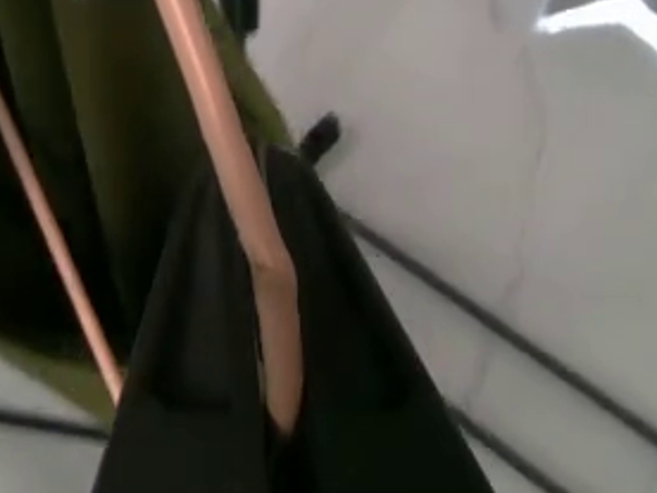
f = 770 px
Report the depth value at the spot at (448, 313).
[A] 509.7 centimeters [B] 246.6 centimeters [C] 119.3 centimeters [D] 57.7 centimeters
[C] 119.3 centimeters
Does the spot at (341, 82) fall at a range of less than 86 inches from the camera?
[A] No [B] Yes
[B] Yes
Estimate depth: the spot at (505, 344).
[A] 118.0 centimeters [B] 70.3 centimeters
[A] 118.0 centimeters
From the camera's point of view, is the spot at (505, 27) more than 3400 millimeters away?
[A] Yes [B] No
[B] No
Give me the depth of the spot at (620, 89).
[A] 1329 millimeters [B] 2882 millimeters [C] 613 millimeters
[A] 1329 millimeters
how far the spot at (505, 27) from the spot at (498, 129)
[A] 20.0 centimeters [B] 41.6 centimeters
[A] 20.0 centimeters
